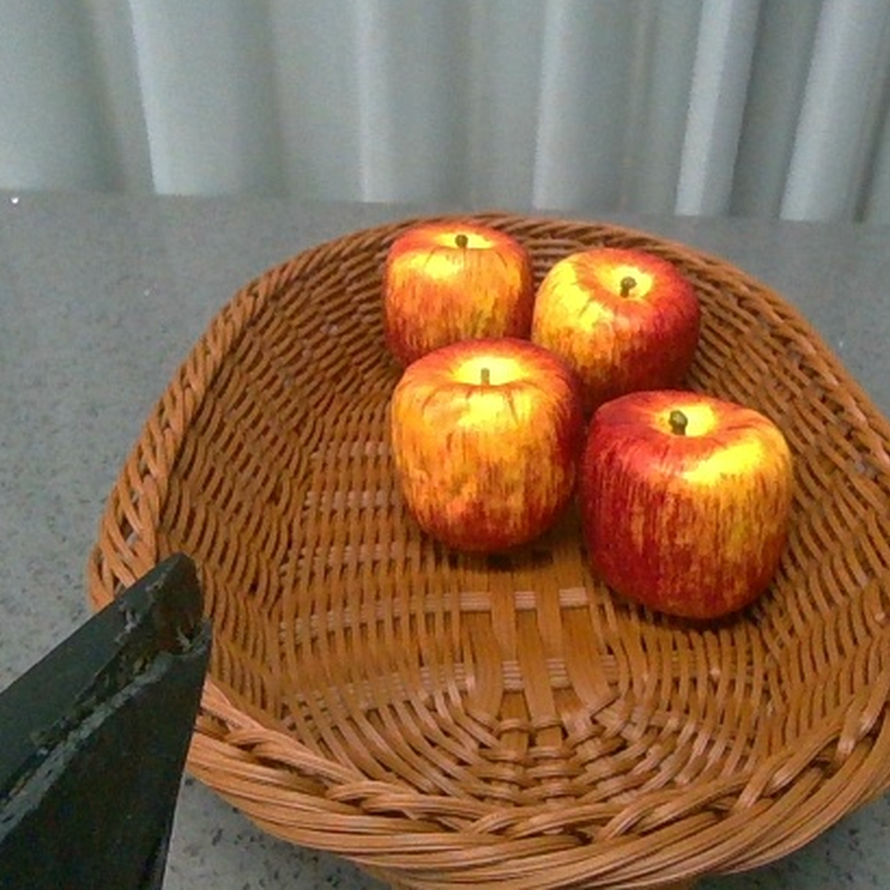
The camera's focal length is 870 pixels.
> Is the apples at [680, 501] sitting left or right of the fingertips?
right
> If we only count the gripper's forward direction, how far is the apples at [680, 501] from the fingertips?
4.8 inches
